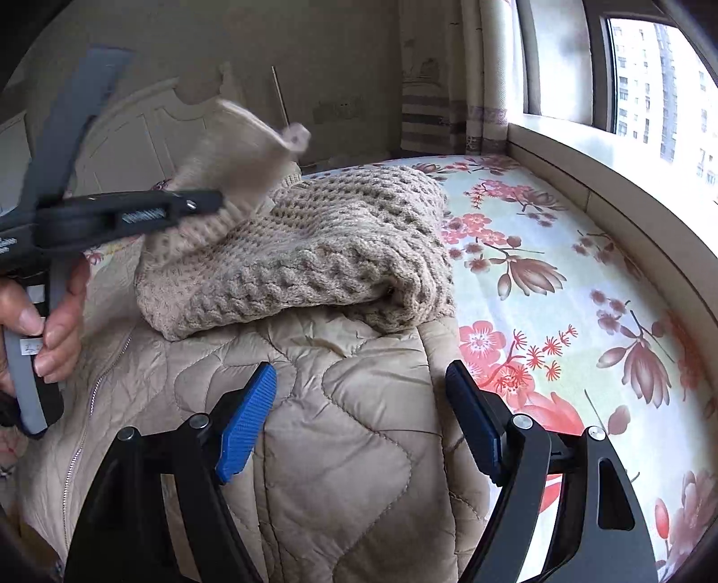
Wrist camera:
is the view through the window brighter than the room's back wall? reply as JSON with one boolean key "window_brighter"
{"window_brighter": true}
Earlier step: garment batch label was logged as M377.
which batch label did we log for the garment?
The garment batch label was logged as M377.
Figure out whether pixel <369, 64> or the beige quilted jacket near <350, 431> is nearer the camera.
beige quilted jacket near <350, 431>
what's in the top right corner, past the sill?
a window with tall buildings outside
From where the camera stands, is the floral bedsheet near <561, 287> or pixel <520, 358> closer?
pixel <520, 358>
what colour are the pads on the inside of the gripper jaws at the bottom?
The gripper pads are blue.
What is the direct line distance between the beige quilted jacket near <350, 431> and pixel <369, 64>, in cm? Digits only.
118.0
